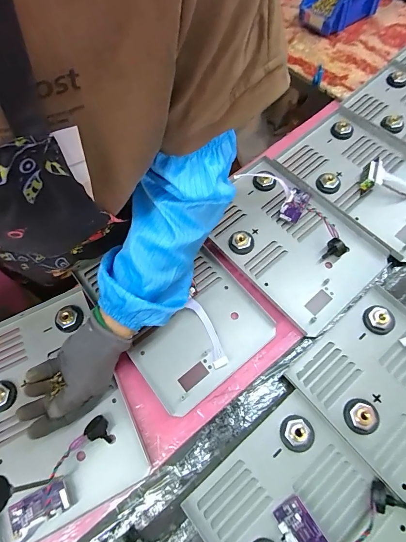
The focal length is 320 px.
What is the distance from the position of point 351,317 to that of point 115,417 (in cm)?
33.7

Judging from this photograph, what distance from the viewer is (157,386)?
412 millimetres

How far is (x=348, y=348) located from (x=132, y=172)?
341mm

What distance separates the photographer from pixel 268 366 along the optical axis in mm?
423

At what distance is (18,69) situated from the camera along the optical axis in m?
0.154

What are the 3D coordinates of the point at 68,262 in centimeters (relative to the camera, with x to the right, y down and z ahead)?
(-17.9, -1.1, 42.4)

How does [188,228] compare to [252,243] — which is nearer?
[188,228]

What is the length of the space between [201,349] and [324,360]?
0.528 feet

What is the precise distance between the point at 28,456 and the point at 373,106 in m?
0.799

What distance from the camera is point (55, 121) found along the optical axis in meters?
0.192

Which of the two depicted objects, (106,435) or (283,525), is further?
(106,435)

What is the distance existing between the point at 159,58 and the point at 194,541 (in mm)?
447

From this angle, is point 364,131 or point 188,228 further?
point 364,131

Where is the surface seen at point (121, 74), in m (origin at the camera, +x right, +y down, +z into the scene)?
(-0.047, -0.114, 0.184)

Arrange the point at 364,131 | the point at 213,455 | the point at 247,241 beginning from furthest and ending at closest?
the point at 364,131, the point at 247,241, the point at 213,455

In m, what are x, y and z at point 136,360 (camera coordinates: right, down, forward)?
(-0.087, 0.118, 0.422)

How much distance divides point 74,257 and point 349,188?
1.461 ft

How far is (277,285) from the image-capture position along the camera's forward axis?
0.461 m

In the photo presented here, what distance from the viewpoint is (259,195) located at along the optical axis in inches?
20.99

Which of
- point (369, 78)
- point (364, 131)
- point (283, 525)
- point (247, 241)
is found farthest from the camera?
point (369, 78)

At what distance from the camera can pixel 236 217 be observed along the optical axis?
1.713 feet

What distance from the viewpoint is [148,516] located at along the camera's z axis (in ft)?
1.189

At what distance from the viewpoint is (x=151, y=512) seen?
0.364m
